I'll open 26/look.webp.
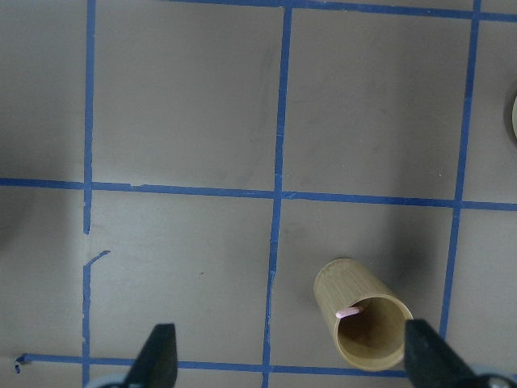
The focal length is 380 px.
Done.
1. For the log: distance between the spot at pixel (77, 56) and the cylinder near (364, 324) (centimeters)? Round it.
49
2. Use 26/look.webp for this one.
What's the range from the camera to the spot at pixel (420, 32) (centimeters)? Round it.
47
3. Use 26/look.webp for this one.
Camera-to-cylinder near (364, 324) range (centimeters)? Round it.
47
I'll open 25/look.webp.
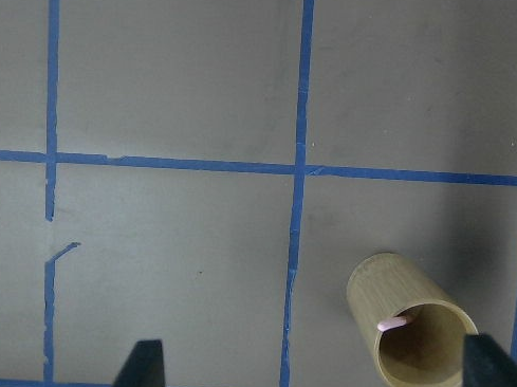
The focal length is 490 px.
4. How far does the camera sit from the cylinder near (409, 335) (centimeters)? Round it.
48
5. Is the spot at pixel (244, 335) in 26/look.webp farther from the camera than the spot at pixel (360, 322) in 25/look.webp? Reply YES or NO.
YES
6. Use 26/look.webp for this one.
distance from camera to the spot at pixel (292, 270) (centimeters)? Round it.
50
